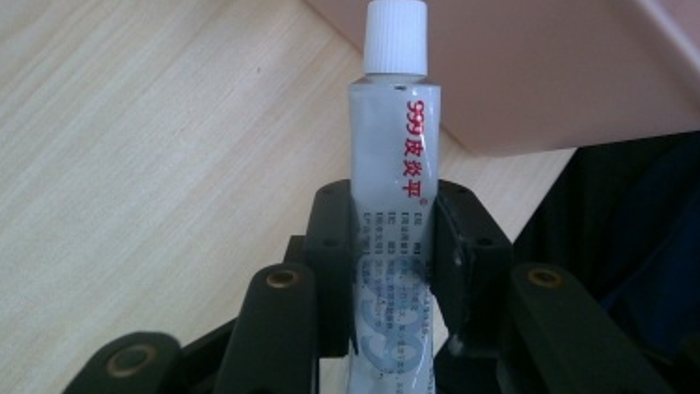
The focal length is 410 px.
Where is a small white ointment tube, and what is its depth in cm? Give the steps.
Location: (392, 180)
Edge pixels: (354, 205), (434, 206)
Apparent size = sqrt((434 - 354)^2 + (206 - 205)^2) = 80 px
Real size ≈ 1.9 cm
Distance = focal length * real size / apparent size = 410 * 1.9 / 80 = 9.7 cm
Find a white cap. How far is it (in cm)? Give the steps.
Location: (392, 32)
Edge pixels: (364, 37), (426, 37)
Apparent size = 426 - 364 = 62 px
Real size ≈ 1.4 cm
Distance = focal length * real size / apparent size = 410 * 1.4 / 62 = 9.3 cm
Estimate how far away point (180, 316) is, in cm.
18.2
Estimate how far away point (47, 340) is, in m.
0.168
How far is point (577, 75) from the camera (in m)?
0.119
